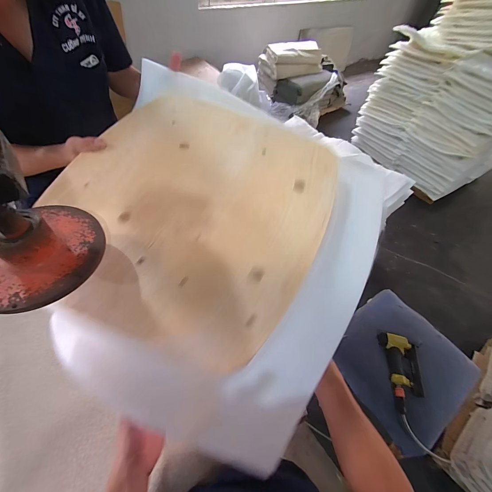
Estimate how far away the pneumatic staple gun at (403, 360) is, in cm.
92.1
